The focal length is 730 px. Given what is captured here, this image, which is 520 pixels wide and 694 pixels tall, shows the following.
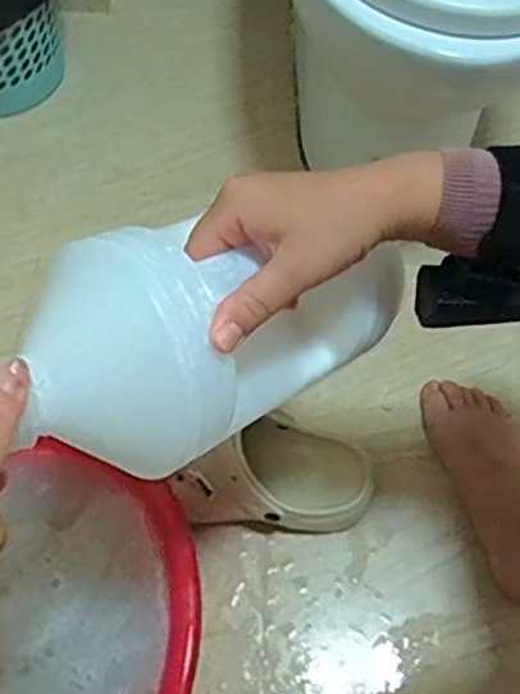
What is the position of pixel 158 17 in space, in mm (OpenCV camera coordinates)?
(-171, -543, 1122)

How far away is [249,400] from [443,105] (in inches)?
15.75

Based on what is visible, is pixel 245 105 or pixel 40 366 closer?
pixel 40 366

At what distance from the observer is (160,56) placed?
3.598 feet

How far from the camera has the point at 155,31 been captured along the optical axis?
1113 millimetres

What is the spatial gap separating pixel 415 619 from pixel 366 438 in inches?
6.90

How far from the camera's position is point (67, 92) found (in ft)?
3.449

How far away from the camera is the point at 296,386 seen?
48.0cm

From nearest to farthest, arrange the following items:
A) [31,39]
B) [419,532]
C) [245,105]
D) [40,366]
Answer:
[40,366] < [419,532] < [31,39] < [245,105]

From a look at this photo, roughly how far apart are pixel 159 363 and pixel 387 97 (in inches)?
19.52

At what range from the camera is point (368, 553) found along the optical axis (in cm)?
79.9

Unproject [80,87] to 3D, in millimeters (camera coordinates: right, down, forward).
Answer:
(-274, -394, 1058)

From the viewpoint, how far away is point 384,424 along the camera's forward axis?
0.852 metres

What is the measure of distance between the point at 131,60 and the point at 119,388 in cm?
86.7

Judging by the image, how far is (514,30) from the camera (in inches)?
22.79

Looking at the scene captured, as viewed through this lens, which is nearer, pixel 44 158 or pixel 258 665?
pixel 258 665

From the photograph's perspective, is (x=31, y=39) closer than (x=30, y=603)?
No

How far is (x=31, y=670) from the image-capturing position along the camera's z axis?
27.03 inches

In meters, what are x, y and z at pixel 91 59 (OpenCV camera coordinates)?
(-0.265, -0.449, 1.081)

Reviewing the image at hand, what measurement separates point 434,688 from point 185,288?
538mm

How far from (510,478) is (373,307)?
361mm

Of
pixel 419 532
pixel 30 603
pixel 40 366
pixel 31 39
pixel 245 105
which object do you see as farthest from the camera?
pixel 245 105

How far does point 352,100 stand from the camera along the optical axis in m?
0.807
